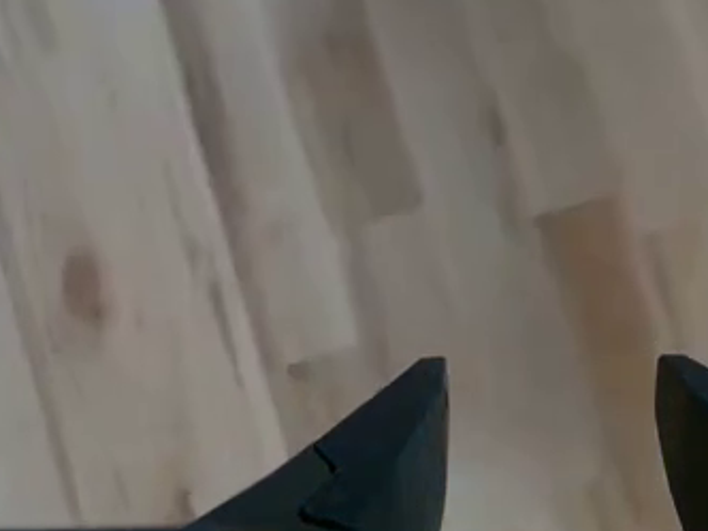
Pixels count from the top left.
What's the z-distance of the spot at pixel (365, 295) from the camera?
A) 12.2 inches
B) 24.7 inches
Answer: A
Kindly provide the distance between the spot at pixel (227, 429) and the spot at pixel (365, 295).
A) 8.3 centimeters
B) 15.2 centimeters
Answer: A
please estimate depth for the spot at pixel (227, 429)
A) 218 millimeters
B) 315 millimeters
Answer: B
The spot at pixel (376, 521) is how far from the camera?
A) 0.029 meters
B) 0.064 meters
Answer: B
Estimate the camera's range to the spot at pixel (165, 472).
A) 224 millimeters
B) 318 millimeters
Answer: B
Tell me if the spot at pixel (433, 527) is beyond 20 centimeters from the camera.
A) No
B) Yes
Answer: A
